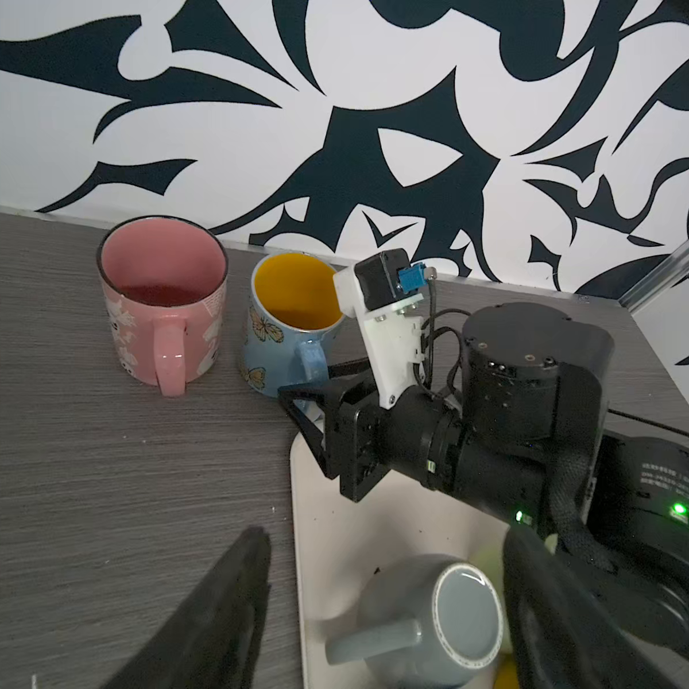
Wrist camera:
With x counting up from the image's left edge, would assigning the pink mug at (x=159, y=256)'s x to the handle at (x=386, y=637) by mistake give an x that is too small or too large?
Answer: too small
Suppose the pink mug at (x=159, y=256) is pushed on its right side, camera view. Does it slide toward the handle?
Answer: no
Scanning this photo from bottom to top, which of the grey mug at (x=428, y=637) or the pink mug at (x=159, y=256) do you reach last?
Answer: the pink mug
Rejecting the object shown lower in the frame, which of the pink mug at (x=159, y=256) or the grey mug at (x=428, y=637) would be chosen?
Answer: the pink mug
